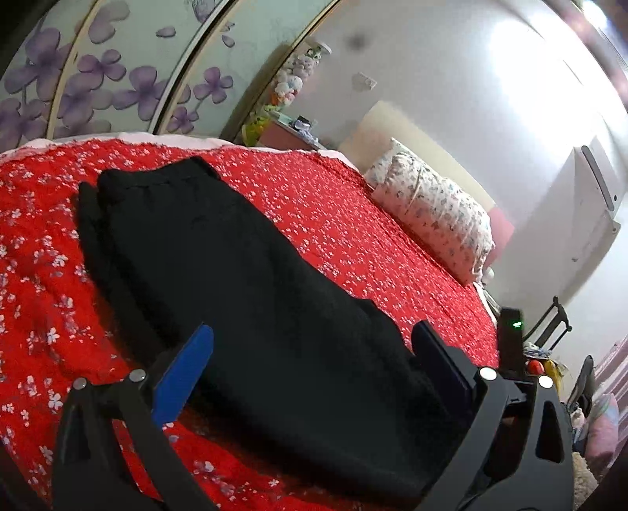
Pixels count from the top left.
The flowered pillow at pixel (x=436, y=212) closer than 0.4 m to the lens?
no
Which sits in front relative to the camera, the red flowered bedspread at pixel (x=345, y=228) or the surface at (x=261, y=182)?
The surface at (x=261, y=182) is nearer.
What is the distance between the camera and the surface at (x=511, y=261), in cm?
154.6 cm or so.
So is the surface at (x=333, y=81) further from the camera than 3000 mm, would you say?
no
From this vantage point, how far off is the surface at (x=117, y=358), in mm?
Around 95 mm.
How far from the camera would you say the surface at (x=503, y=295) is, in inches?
Depth: 64.3 in.
